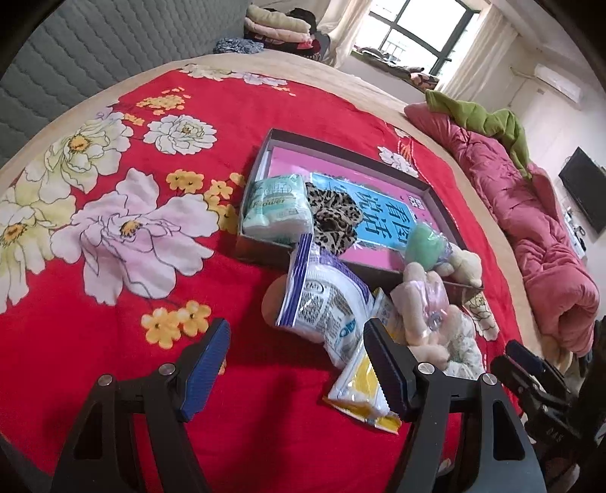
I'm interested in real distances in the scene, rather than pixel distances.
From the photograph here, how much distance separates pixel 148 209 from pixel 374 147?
17.00 inches

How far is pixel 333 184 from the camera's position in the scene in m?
0.301

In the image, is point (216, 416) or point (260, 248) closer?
point (216, 416)

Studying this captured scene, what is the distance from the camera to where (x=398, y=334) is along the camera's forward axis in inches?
6.72

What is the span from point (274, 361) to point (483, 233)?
53.6cm

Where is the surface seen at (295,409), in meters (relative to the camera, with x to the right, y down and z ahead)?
(-0.002, 0.100, 0.134)

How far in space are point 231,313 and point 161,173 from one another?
17.2 cm

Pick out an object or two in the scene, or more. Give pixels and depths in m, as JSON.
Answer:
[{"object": "yellow-white packet", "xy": [359, 391], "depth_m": 0.139}, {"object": "green soft ball", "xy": [423, 242], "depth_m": 0.218}, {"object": "leopard scrunchie", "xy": [333, 218], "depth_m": 0.212}, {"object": "shallow brown box", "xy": [260, 250], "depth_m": 0.174}, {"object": "tissue pack", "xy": [274, 208], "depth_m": 0.176}, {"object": "white pouch", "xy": [329, 302], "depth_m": 0.127}]

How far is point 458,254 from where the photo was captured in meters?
0.242

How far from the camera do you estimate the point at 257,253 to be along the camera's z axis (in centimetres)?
17.6

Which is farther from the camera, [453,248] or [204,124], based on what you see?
[204,124]

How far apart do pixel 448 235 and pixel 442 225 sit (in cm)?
2.4

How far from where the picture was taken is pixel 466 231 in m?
0.381

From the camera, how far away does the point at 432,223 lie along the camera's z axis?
1.109 feet

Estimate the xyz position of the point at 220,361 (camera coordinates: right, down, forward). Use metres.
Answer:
(-0.036, 0.046, 0.095)

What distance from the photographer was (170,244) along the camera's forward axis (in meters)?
0.156

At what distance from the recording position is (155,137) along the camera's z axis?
0.229m

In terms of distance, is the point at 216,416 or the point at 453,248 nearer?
the point at 216,416
